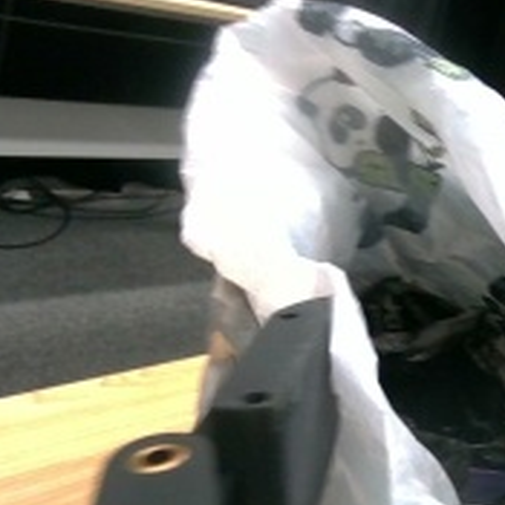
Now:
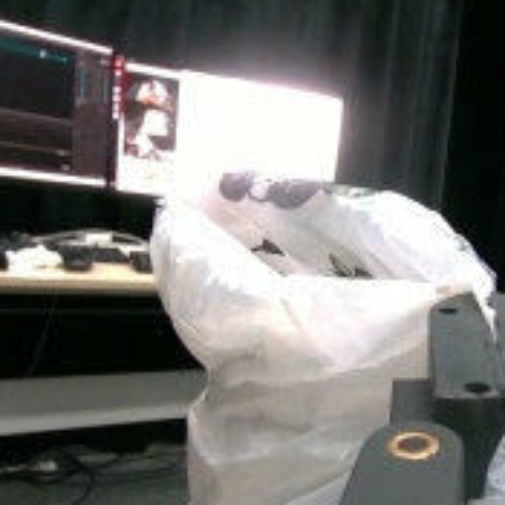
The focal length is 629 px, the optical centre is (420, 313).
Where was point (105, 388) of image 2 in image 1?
[75, 116]
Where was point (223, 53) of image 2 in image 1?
out of view
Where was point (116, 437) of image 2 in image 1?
[90, 172]
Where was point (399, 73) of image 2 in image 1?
out of view
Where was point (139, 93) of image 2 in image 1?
out of view
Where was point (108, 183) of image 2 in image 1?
out of view
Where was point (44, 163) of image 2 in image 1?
out of view
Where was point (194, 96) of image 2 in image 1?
out of view
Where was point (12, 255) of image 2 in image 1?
out of view
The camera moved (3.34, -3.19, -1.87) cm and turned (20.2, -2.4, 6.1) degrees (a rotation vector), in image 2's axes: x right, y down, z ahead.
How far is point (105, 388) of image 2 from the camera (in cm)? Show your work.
Match in image 1: (75, 116)
Lens distortion: small
Without the rotation = (75, 116) rotated by (-20.2, 2.4, -6.1) degrees = (114, 379)
Disparity in x = 114 − 105 = 9 px, too small to triangulate
Estimated depth ≈ 171.7 cm
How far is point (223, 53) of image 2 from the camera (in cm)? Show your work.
Match in image 1: out of view, so can't triangulate
Estimated depth ≈ 192.8 cm
